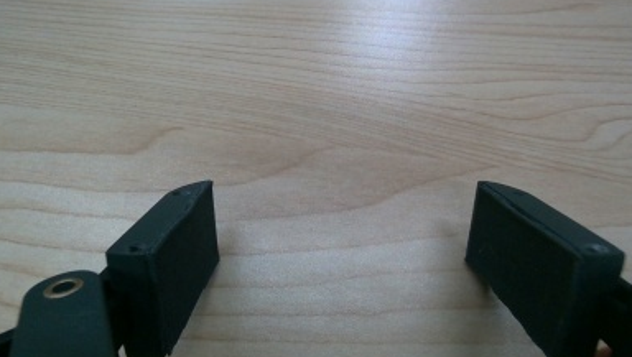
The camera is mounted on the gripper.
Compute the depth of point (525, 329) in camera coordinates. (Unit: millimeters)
Approx. 72 millimeters
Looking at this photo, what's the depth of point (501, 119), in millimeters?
Approx. 129 millimeters
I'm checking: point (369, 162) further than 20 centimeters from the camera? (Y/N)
N
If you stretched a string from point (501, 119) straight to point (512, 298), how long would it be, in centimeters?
Approx. 8 centimeters
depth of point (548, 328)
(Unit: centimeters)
Approx. 7 centimeters
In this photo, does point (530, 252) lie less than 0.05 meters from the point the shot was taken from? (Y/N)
N
